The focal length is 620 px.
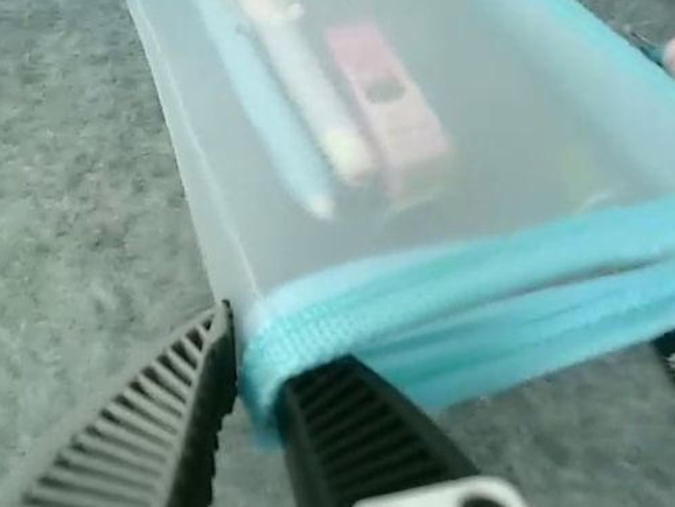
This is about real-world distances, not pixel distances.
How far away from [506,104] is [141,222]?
123 mm

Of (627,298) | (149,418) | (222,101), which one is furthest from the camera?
(222,101)

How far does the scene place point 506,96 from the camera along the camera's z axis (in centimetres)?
19.4

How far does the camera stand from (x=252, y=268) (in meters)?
0.165

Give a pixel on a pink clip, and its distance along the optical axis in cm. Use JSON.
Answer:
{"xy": [386, 114], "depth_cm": 19.2}

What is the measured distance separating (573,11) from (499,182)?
2.54 inches

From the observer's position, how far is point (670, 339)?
173mm

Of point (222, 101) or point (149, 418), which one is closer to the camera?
point (149, 418)

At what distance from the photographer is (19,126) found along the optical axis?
8.52 inches

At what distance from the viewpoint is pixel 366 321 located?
10.9 cm

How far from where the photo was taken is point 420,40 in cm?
20.6

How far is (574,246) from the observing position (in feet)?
0.397

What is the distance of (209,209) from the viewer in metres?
0.181

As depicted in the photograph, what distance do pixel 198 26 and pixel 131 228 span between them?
0.250 ft

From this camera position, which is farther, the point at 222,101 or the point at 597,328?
the point at 222,101

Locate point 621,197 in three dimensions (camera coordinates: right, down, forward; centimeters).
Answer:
(7.8, -1.6, 17.4)

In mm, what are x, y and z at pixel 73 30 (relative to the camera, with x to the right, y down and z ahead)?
(-103, -86, 235)

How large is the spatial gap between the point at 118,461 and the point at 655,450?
14.1cm
